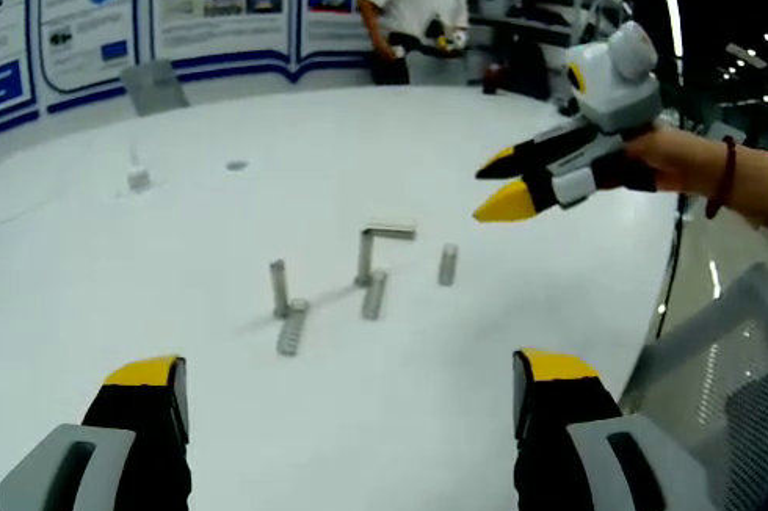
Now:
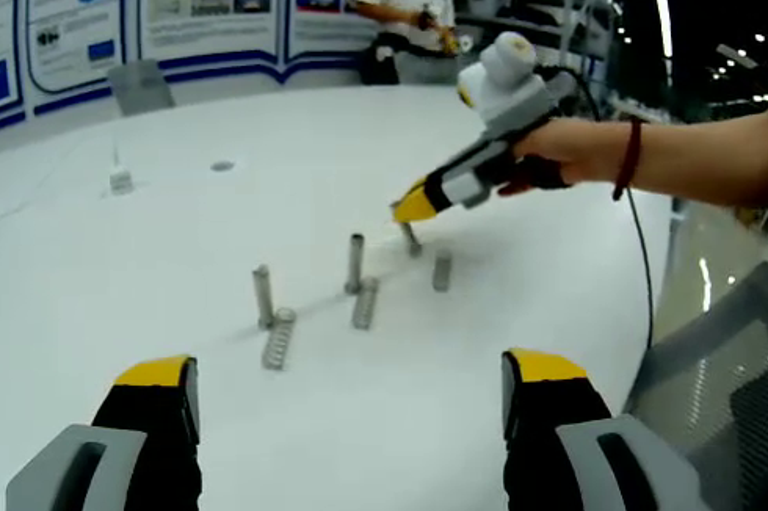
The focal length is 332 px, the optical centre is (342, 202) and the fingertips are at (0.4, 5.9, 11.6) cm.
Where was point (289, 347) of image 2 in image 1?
[302, 336]
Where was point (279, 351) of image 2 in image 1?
[293, 339]
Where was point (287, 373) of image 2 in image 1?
[300, 361]
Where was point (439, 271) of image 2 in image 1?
[445, 266]
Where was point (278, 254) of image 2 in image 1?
[292, 248]
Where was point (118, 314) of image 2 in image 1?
[135, 307]
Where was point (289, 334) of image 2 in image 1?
[302, 323]
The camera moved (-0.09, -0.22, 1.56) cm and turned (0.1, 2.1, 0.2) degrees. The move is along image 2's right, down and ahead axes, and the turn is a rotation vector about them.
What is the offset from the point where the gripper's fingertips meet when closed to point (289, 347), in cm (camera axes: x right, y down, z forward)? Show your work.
Same point in image 1: (302, 336)
Lens distortion: small
Without the rotation = (302, 336) rotated by (-0.1, -2.1, -0.2) degrees = (290, 338)
Disparity in y = 338 - 347 = -9 px, too small to triangulate
Estimated depth ≈ 23.5 cm
Right of the camera ≈ -4.1 cm
Down from the camera ≈ 11.1 cm
From the fingertips = (right, down, depth) - fingertips = (-4.1, 11.1, 23.5) - (0.4, 5.9, 11.6) = (-4.5, 5.2, 11.9) cm
Between the fingers? no
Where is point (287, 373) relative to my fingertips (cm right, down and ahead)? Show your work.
Same point in image 1: (300, 361)
Lens distortion: too large to triangulate
Estimated depth ≈ 21.4 cm
Right of the camera ≈ -4.0 cm
Down from the camera ≈ 12.4 cm
From the fingertips = (right, down, depth) - fingertips = (-4.0, 12.4, 21.4) - (0.4, 5.9, 11.6) = (-4.4, 6.5, 9.8) cm
Between the fingers? no
